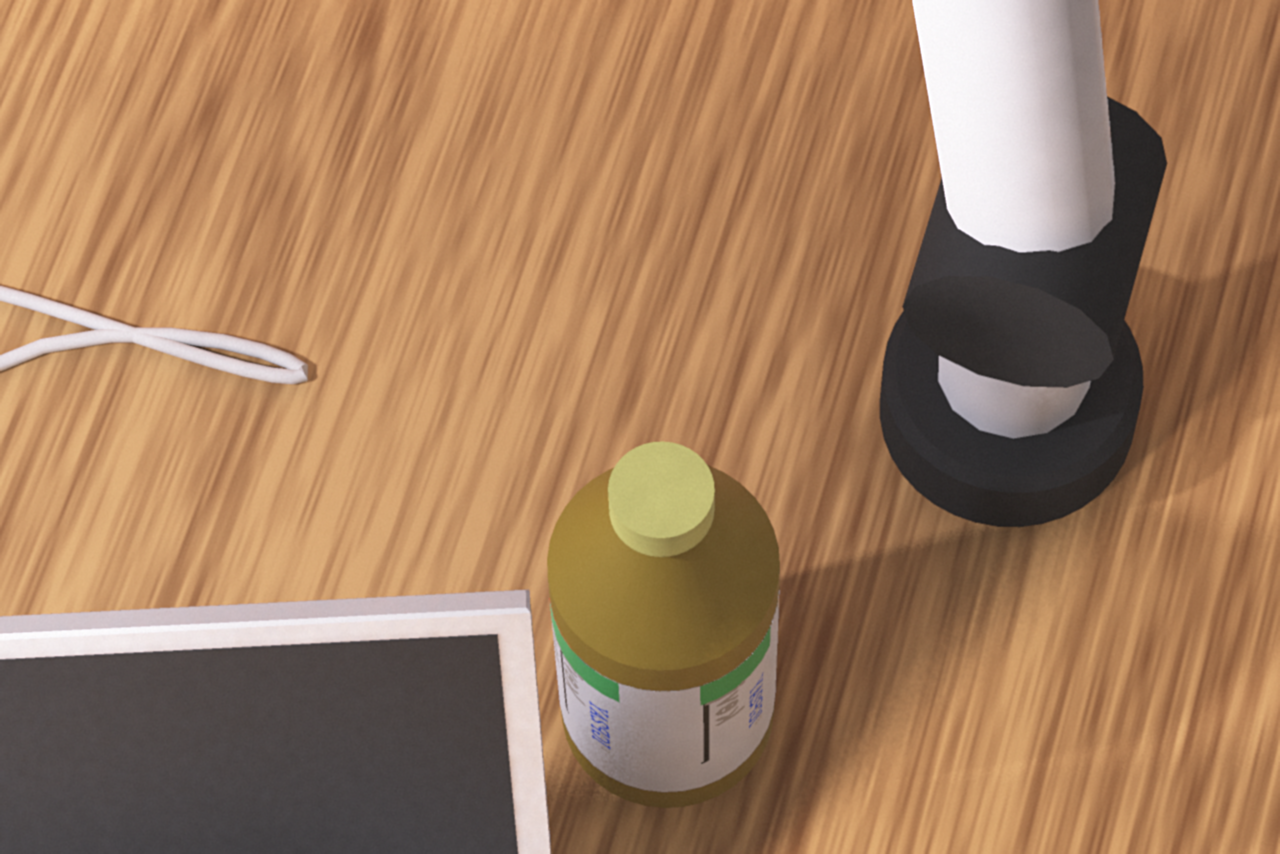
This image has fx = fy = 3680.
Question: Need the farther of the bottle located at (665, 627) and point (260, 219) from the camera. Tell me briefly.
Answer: Comparing point (260, 219) and the bottle located at (665, 627), the more distant object is point (260, 219).

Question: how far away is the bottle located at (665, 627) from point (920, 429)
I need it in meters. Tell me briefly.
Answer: The distance of point (920, 429) from the bottle located at (665, 627) is about 0.165 meters.

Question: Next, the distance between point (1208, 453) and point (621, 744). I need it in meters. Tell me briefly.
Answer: Between point (1208, 453) and point (621, 744), the distance is 0.234 meters.

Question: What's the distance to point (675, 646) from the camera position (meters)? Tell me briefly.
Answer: Measured from the camera, point (675, 646) is 1.063 meters away.

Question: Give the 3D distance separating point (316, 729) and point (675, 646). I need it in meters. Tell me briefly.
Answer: The segment joining point (316, 729) and point (675, 646) has a length of 0.118 meters.

